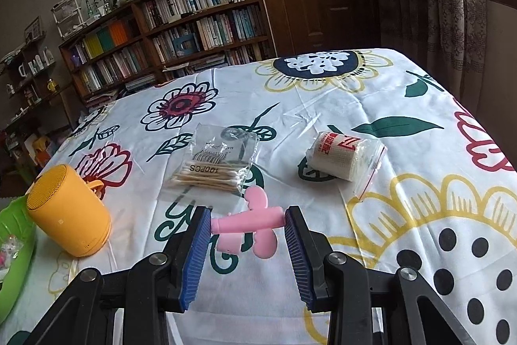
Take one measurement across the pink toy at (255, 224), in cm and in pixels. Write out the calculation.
True size ≈ 3.7 cm
Opposite edges: (224, 252), (277, 206)
Size in the image = √((277 − 224)² + (252 − 206)²) = 70 px
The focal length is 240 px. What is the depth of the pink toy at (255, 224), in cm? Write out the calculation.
Depth = focal length × true size / size in the image = 240 × 3.7 / 70 = 12.7 cm
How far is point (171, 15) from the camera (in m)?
1.370
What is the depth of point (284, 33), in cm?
153.7
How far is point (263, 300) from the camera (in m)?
0.142
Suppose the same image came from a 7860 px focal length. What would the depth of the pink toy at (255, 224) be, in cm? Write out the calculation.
Depth = focal length × true size / size in the image = 7860 × 3.7 / 70 = 415.5 cm
